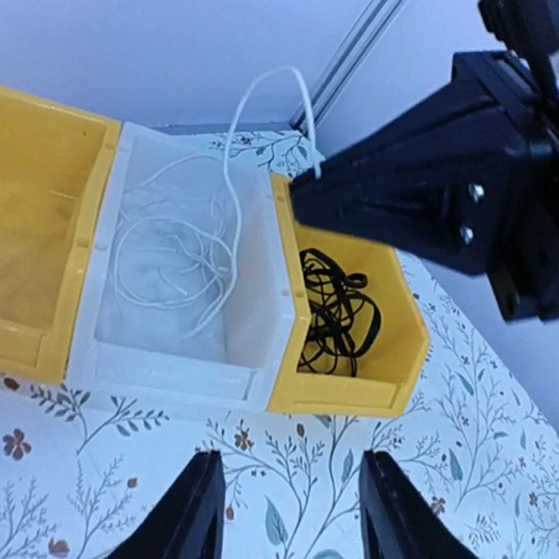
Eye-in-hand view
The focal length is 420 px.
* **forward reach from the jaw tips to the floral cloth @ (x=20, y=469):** 5 centimeters
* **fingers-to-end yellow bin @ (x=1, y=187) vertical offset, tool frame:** Up 2 centimeters
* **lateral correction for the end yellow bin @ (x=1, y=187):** Left
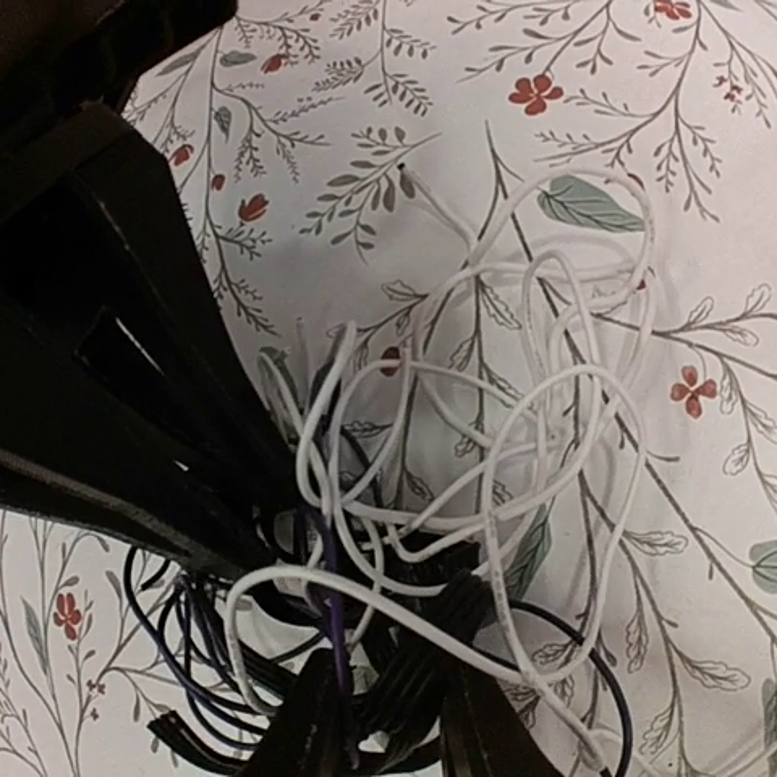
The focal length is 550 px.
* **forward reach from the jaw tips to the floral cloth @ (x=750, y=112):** 10 centimeters
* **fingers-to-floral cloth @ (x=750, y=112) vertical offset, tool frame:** Up 11 centimeters
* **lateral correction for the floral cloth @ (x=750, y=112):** Right
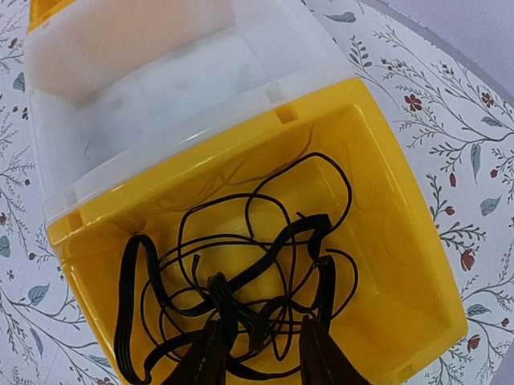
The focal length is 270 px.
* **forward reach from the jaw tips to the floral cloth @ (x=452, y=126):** 12 centimeters
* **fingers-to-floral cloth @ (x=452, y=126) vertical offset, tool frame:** Up 6 centimeters
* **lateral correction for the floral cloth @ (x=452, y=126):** Right
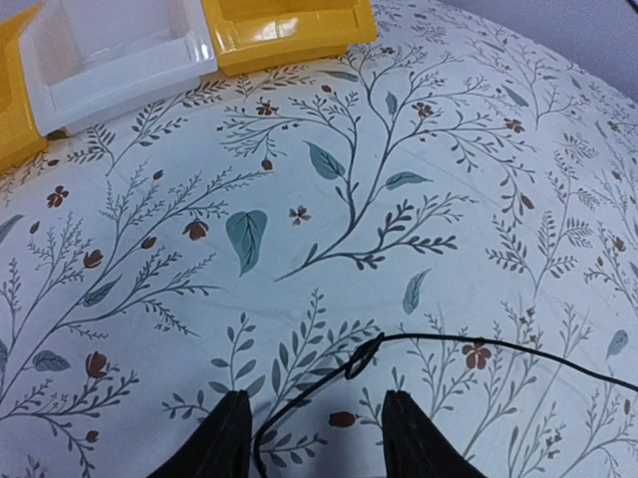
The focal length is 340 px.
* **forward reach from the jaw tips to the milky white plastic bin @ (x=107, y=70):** 12 centimeters
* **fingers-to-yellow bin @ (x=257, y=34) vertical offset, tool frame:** Up 12 centimeters
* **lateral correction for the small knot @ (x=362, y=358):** Right
